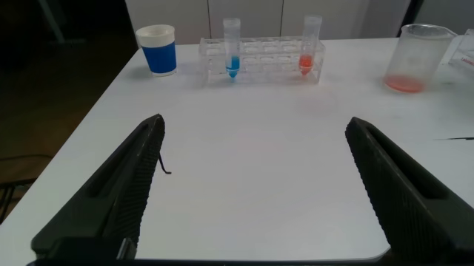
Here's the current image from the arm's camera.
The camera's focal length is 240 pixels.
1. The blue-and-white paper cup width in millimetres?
I'd estimate 61 mm.
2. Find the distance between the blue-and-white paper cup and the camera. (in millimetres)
I'd estimate 484 mm.
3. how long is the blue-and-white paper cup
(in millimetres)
Somewhere around 107 mm.
